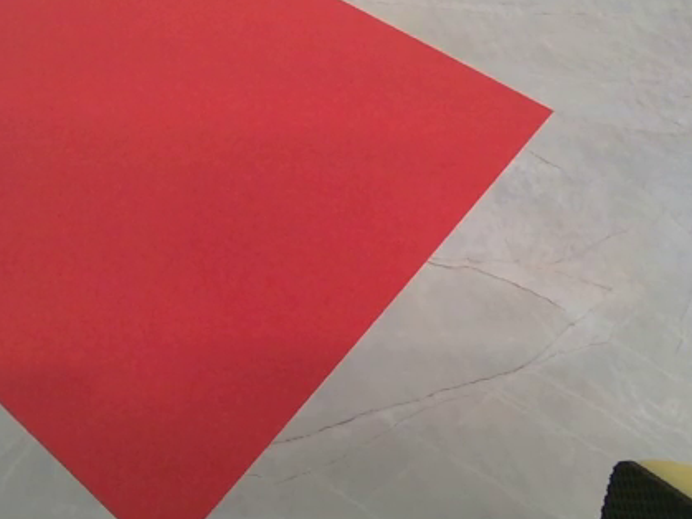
(1) Please compare the point at (136, 377) and the point at (648, 260) and say which is nearer to the camera. Answer in a sentence.
Solution: Depth-wise, of the point at (136, 377) and the point at (648, 260), the nearer is the point at (136, 377).
(2) Please compare the point at (111, 90) and the point at (129, 220) and say which is nearer to the camera. Answer in a sentence.
Solution: Depth-wise, of the point at (111, 90) and the point at (129, 220), the nearer is the point at (129, 220).
(3) Please compare the point at (161, 63) and the point at (352, 334) and say which is nearer to the camera. Answer in a sentence.
Solution: Depth-wise, of the point at (161, 63) and the point at (352, 334), the nearer is the point at (352, 334).
(4) does the camera sit more than 28 cm from the point at (365, 172)
Return a boolean.
Solution: False
